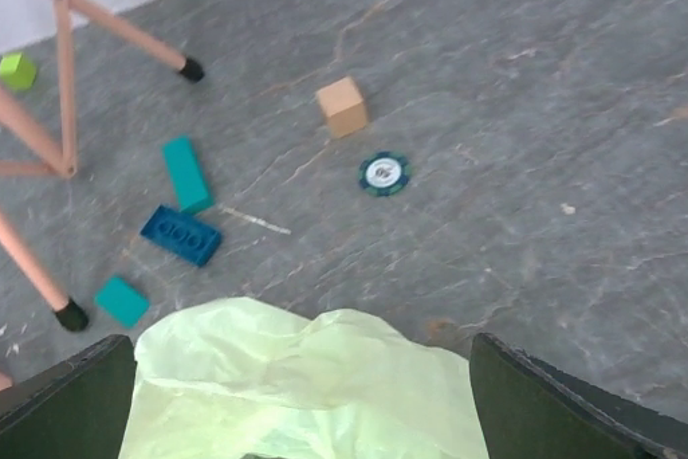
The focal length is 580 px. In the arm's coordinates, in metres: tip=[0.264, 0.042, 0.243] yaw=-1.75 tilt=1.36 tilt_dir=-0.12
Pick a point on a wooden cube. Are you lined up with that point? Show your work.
Wooden cube: pixel (344, 106)
Spot straight below the gripper: (372, 437)
Error right in the picture ≈ -0.022 m
Error up in the picture ≈ 0.269 m
Picture right, in the arm's axes = (cos(yaw), sin(yaw)) = (cos(-1.75), sin(-1.75)) = (-0.178, -0.984)
Picture up, in the arm's axes = (-sin(yaw), cos(yaw)) = (0.984, -0.178)
Move = error right × picture right + error up × picture up = -0.022 × (-0.178, -0.984) + 0.269 × (0.984, -0.178) = (0.269, -0.026) m
New position = tip + move = (0.264, 0.042) + (0.269, -0.026) = (0.533, 0.016) m
Length of the move = √(0.269² + (-0.026)²) = 0.270 m
Lined up (within 0.02 m)? 0.270 ≥ 0.02, so no
